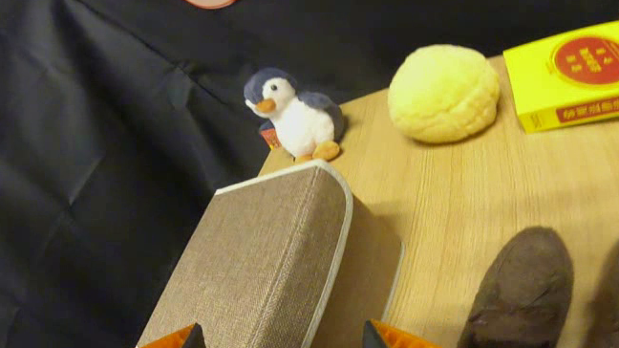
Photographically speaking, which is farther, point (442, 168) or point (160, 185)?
point (160, 185)

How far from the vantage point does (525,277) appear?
0.181 m

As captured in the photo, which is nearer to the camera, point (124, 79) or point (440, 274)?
point (440, 274)

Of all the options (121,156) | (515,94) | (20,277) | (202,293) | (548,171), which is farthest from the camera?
(121,156)

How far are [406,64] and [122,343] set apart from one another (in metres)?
1.032

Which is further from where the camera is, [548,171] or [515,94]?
[515,94]

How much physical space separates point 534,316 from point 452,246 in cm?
16.9

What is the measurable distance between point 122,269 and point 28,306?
1.096 ft

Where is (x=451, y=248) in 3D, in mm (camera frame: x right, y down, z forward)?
(160, 91, 317)

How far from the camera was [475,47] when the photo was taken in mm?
502

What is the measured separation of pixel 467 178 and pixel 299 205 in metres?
0.244

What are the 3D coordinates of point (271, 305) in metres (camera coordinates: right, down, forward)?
(-0.024, 0.100, 0.191)

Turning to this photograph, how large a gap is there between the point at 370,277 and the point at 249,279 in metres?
0.127

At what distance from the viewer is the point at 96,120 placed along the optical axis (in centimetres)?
76.9

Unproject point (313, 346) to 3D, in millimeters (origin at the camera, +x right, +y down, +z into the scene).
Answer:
(6, 153, 210)

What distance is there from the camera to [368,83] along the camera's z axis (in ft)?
2.370

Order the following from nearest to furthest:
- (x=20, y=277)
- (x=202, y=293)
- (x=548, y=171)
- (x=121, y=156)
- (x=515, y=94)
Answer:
(x=202, y=293) < (x=548, y=171) < (x=515, y=94) < (x=20, y=277) < (x=121, y=156)

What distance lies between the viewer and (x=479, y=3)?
419 mm

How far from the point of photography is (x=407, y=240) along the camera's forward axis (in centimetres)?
36.3

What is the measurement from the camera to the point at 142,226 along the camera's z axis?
805 mm

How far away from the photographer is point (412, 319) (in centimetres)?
28.4

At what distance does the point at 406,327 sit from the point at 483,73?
357 millimetres

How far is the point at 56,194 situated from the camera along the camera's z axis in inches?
26.09
